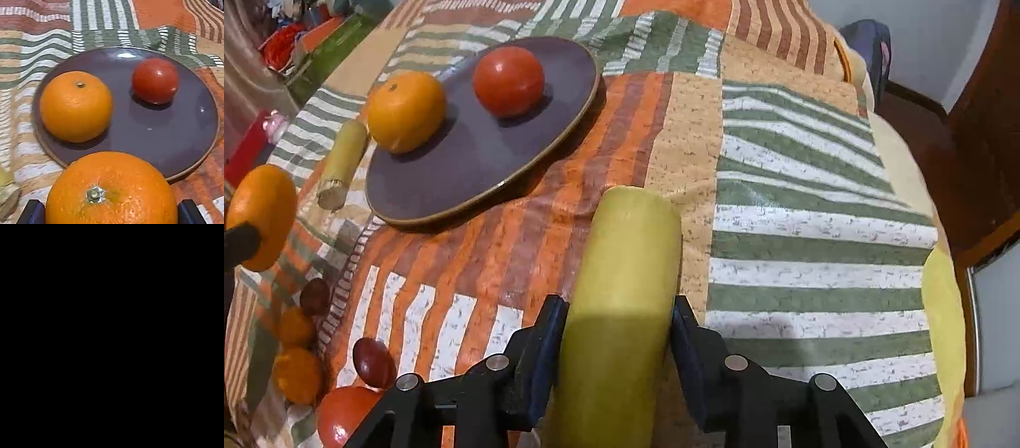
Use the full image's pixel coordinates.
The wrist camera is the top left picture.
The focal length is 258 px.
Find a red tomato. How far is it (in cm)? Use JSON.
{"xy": [154, 80], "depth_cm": 25.3}
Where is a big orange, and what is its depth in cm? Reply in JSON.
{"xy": [111, 214], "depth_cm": 10.0}
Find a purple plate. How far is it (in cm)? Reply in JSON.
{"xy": [179, 136], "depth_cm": 24.9}
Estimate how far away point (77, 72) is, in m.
0.230
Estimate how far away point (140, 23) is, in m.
0.388
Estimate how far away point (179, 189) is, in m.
0.213
